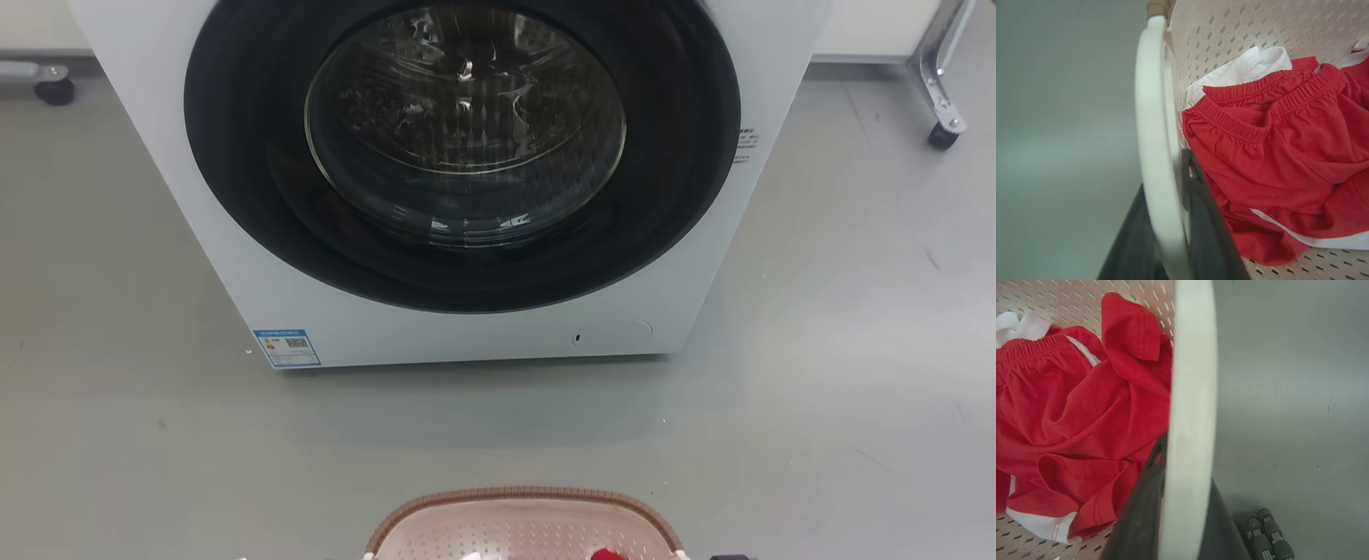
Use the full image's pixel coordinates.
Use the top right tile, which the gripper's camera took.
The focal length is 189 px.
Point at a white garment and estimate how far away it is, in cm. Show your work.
Location: (1250, 66)
Edge pixels: (1188, 89), (1286, 52)
Size in the image = √((1286 - 1188)² + (89 - 52)²) = 105 px
Physical size ≈ 9.9 cm
Depth = focal length · physical size / size in the image = 189 · 9.9 / 105 = 17.8 cm
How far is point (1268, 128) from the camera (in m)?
0.152
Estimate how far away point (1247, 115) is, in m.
0.163
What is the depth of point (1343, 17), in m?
0.153
